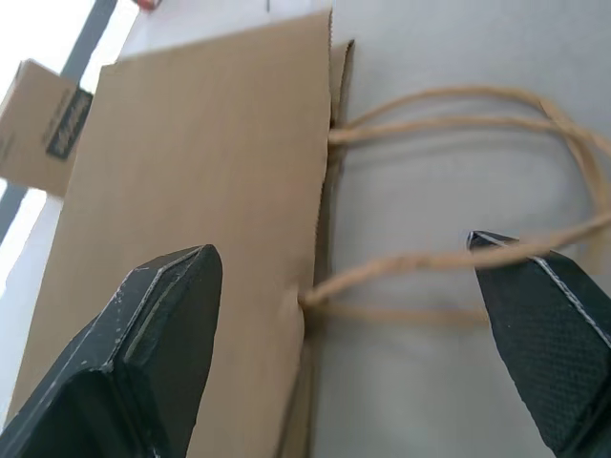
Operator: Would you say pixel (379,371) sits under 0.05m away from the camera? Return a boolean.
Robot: false
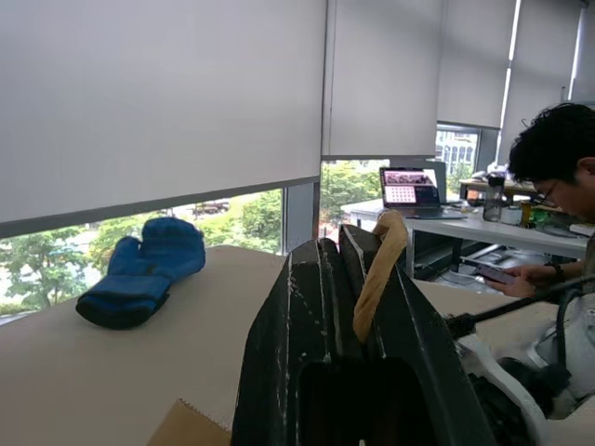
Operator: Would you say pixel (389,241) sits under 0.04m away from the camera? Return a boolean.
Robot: false
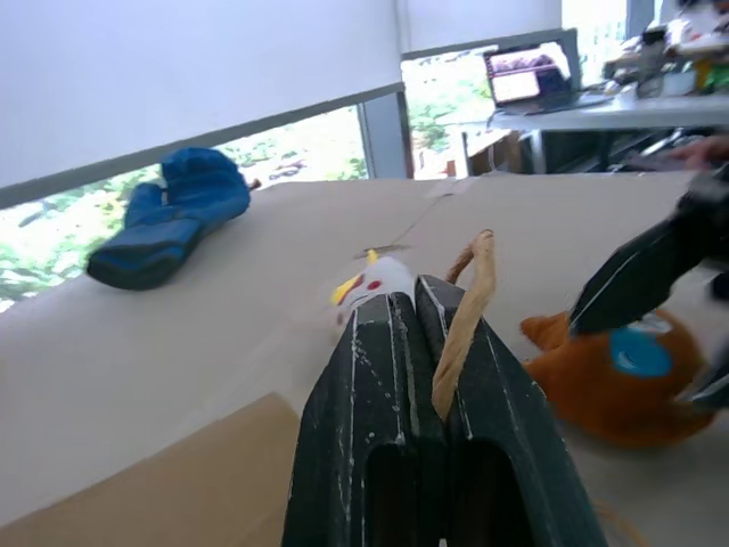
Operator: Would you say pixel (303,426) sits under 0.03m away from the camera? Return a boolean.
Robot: false
